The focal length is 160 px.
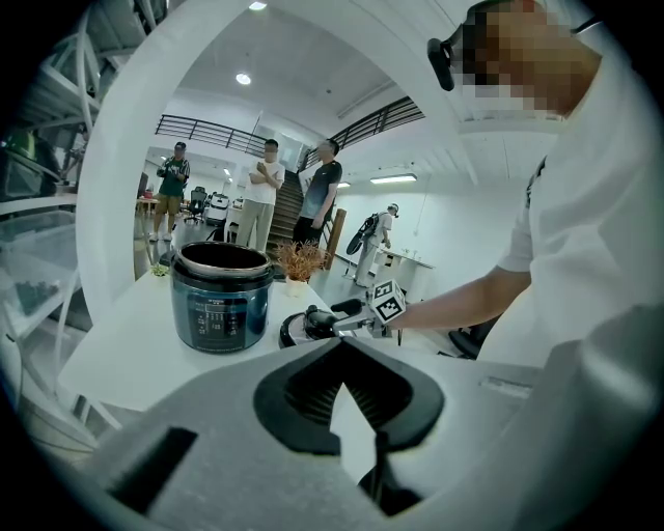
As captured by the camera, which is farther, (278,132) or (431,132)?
(278,132)

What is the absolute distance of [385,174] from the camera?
349.3 cm

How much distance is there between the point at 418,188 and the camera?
9.966ft

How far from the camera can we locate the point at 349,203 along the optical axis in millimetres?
4796

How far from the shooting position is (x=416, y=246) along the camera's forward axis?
3.00 m

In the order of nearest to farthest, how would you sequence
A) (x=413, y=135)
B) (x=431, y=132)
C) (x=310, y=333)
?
(x=310, y=333) → (x=431, y=132) → (x=413, y=135)

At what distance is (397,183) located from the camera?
3454mm

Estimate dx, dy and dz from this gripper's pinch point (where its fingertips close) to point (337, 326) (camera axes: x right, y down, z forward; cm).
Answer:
(-0.3, 10.9, 27.5)

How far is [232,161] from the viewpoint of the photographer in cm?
427.9

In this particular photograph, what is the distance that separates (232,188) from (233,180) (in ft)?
0.90

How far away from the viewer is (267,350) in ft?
1.20

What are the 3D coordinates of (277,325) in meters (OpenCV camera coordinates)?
(-0.192, 0.205, 0.478)

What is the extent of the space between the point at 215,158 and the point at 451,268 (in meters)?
7.34

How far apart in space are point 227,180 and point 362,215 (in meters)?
4.88

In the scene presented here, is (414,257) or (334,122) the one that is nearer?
(414,257)

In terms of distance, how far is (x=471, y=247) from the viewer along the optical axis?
7.087 feet

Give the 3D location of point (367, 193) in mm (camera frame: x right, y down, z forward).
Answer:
(913, -1998, 4223)

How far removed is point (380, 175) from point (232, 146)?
5068 mm

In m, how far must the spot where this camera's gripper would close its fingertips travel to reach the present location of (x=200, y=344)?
0.33

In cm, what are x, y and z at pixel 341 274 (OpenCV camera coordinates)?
(12.9, 24.3, 333.9)

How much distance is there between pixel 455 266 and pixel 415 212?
4.646 feet

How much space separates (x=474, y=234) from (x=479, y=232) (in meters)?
0.10

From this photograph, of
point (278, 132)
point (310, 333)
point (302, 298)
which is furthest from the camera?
point (278, 132)

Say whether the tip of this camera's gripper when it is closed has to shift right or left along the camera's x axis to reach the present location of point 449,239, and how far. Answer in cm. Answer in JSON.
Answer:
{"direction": "right", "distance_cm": 206.8}

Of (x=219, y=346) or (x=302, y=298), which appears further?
(x=302, y=298)

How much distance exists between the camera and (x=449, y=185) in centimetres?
248.9

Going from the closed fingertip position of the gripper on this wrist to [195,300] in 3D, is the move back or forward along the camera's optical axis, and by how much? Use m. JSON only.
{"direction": "forward", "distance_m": 0.107}
